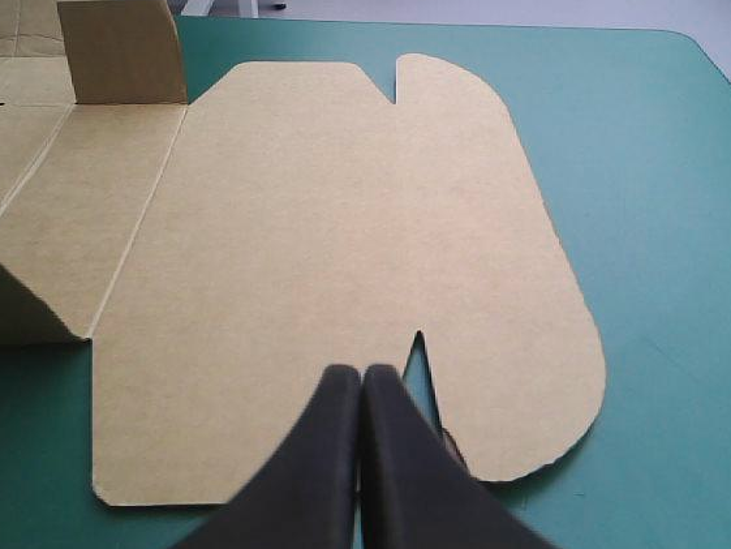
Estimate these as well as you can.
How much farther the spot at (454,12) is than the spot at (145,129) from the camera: 78 in.
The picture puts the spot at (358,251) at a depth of 16 in.
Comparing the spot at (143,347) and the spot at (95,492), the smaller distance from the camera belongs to the spot at (95,492).
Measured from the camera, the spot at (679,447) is 13 in away.
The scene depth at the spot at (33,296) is 12 in.
